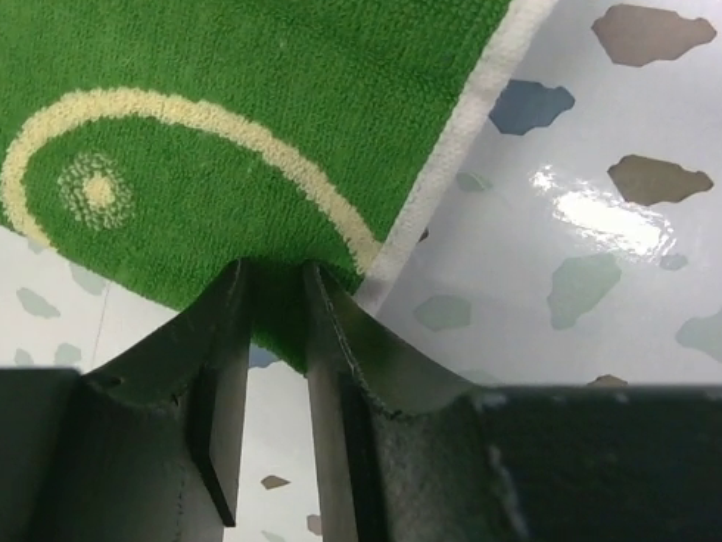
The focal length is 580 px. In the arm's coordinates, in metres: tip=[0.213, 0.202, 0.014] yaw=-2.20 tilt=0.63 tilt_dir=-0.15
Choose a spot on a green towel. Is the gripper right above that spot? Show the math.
Green towel: pixel (173, 59)
Going straight down, the gripper lands at: (275, 274)
Error right in the picture: about -0.022 m
Error up in the picture: about 0.054 m
Picture right, in the arm's axes = (cos(yaw), sin(yaw)) = (cos(-2.20), sin(-2.20)) = (-0.589, -0.808)
Picture up, in the arm's axes = (-sin(yaw), cos(yaw)) = (0.808, -0.589)
Move = error right * picture right + error up * picture up = -0.022 * (-0.589, -0.808) + 0.054 * (0.808, -0.589) = (0.057, -0.014) m
New position = tip + move = (0.213, 0.202) + (0.057, -0.014) = (0.270, 0.188) m
Distance to move = sqrt(0.057^2 + (-0.014)^2) = 0.059 m
Lined up (within 0.02 m)? 0.059 >= 0.02, so no
